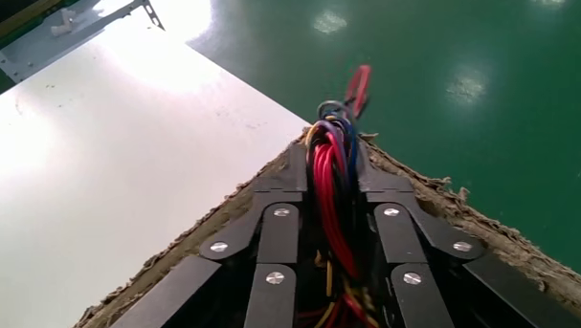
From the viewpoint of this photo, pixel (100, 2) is 147 centimetres away.
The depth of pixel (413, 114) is 139 centimetres.
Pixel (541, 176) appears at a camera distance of 116 centimetres.
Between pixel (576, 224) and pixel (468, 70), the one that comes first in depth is pixel (576, 224).
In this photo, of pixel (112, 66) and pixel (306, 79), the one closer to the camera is pixel (112, 66).
